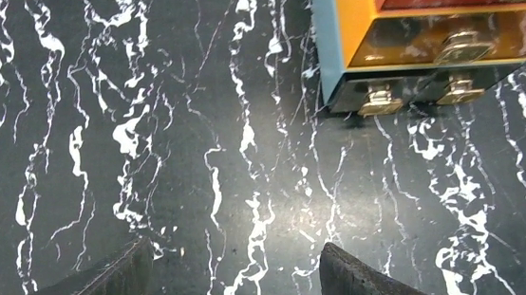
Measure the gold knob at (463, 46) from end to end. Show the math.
Real size ≈ 3.5 cm
Opposite edges: (444, 47), (492, 45)
Apparent size = √((492 − 444)² + (47 − 45)²) = 48 px
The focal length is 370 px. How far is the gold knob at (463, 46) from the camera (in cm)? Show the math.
Distance from the camera = focal length × real size / apparent size = 370 × 3.5 / 48 = 27.0 cm
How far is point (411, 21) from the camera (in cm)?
25.5
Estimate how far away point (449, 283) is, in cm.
36.2
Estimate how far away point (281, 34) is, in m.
0.407
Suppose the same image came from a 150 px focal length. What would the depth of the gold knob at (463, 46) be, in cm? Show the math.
Distance from the camera = focal length × real size / apparent size = 150 × 3.5 / 48 = 10.9 cm
